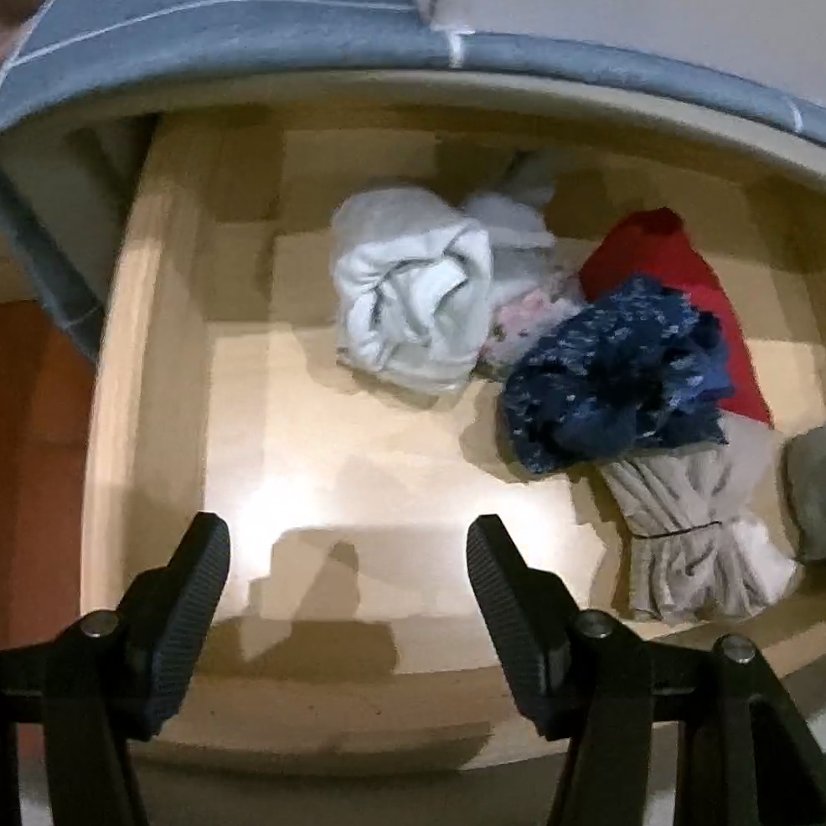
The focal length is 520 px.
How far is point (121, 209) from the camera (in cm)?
18.3
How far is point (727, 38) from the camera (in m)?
0.102
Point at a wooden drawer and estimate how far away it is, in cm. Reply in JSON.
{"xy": [347, 655], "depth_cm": 19.9}
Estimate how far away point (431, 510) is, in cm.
21.9
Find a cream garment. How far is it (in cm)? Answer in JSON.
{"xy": [412, 265], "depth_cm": 18.2}
